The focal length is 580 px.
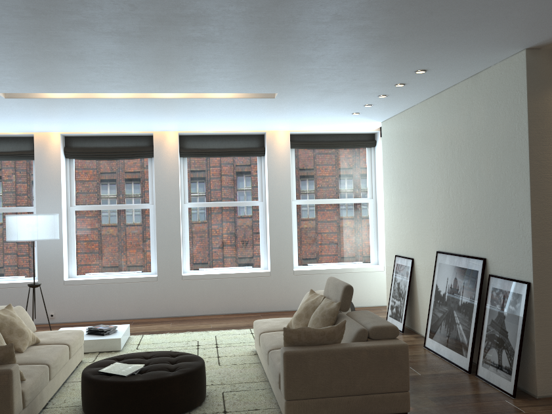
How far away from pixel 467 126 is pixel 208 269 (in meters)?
5.24

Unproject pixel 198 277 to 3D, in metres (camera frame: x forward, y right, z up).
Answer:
(9.53, -1.26, -1.16)

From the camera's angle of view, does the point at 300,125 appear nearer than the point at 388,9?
No

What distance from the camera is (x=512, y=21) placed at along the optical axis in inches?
167

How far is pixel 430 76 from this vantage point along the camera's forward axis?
5.92m

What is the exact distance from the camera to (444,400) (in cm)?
496

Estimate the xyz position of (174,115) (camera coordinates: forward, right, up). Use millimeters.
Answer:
(7820, -1353, 1230)

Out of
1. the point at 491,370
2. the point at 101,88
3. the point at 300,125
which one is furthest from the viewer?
the point at 300,125

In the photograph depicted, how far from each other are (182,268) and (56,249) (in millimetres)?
1979

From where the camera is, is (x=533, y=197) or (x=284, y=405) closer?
(x=284, y=405)

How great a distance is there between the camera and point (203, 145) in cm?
985

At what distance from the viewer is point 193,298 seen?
952 centimetres

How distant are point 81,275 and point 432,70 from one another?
6626 millimetres

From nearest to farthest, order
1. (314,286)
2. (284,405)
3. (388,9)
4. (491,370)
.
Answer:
(388,9)
(284,405)
(491,370)
(314,286)

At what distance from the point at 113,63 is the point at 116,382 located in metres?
2.70

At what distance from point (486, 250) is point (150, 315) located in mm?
5664

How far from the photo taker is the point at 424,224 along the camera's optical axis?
734 cm

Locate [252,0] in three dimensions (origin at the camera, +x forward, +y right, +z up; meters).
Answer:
(3.69, -0.15, 1.31)

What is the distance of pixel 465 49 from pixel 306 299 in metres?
2.96

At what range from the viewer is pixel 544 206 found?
4.97 meters

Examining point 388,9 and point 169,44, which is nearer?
point 388,9

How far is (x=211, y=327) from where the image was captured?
855 centimetres

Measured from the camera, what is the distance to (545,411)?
4.62 meters
